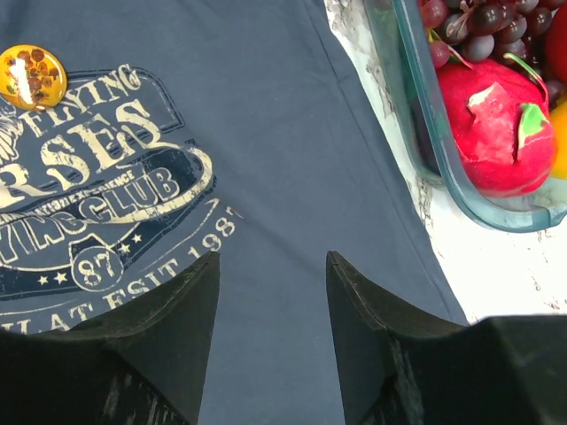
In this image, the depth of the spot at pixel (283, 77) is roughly 0.286 m.
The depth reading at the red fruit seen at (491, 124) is 0.239 m.
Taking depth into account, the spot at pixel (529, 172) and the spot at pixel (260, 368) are 0.261 m apart.
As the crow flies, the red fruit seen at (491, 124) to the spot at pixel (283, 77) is 0.161 m.
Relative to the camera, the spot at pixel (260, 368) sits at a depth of 0.295 m.
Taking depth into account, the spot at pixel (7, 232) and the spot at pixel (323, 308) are 0.251 m apart.
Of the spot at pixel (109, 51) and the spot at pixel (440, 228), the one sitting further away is the spot at pixel (440, 228).
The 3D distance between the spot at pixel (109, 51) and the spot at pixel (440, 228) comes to 0.319 m.
